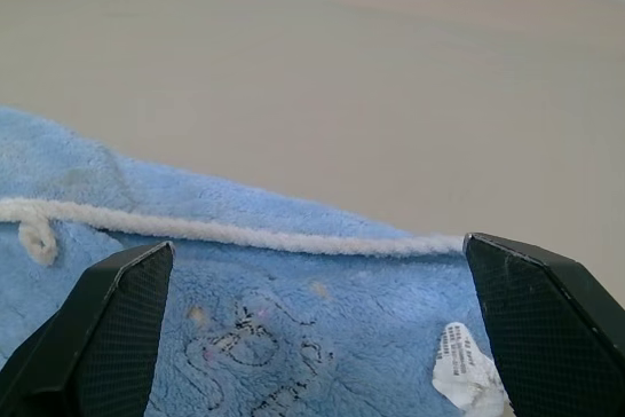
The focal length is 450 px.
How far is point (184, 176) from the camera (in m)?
0.222
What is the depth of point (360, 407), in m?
0.132
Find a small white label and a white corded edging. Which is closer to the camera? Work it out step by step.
Small white label: pixel (465, 372), depth ~ 13.9 cm
White corded edging: pixel (33, 214), depth ~ 19.3 cm
Depths: 13.9 < 19.3
Answer: small white label
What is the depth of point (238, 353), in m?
0.146
